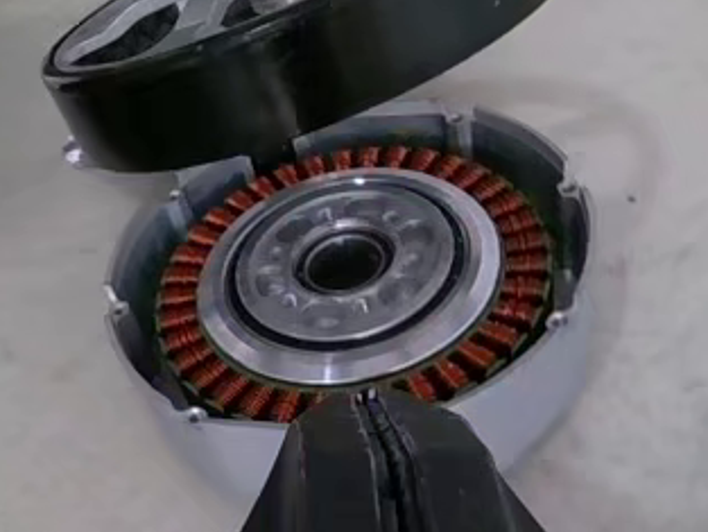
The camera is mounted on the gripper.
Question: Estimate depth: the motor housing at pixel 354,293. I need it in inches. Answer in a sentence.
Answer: Relative to the camera, the motor housing at pixel 354,293 sits at a depth of 6.4 inches.

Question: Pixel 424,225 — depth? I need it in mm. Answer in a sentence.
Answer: The distance from the camera to pixel 424,225 is 169 millimetres.

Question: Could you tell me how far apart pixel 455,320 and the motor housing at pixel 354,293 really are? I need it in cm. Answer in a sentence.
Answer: In the real scene, pixel 455,320 and the motor housing at pixel 354,293 are separated by 2.0 centimetres, point to point.

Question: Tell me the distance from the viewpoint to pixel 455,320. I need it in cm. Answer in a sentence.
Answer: The z-distance from the camera to pixel 455,320 is 15.3 centimetres.

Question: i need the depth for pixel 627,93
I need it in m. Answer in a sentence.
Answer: Seen from the camera, pixel 627,93 lies at a depth of 0.220 metres.

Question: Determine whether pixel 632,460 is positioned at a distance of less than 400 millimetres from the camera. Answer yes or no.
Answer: Yes.

